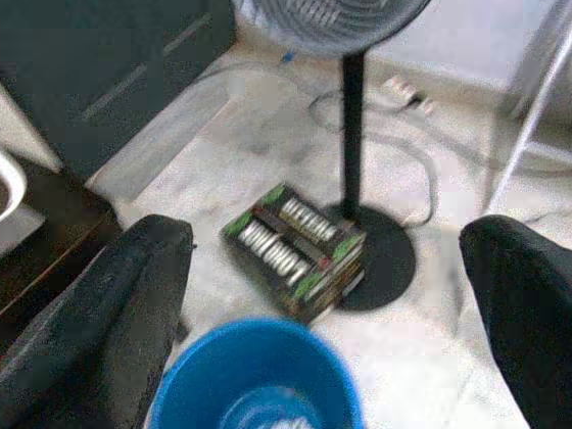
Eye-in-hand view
Q: Is it the case that pixel (186, 183) lies farther from the camera than the green-and-black Long Jack box at (295, 247)? Reply YES or NO.
A: YES
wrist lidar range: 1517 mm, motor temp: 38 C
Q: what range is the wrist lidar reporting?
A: The wrist lidar reports 1517 mm.
Q: Give me the range from the camera to pixel (170, 407).
A: around 55.7 centimeters
Q: Check if pixel (115, 226) is closer to camera than pixel (499, 360). Reply YES or NO.
A: NO
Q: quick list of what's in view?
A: blue bucket, printed box, pedestal fan, cables
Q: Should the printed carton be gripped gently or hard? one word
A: Gently
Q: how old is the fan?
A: Can't tell the fan's age from a photo.
Q: Tell me how far into the scene pixel (226, 111) sits, measured from the camera.
A: around 119.6 centimeters
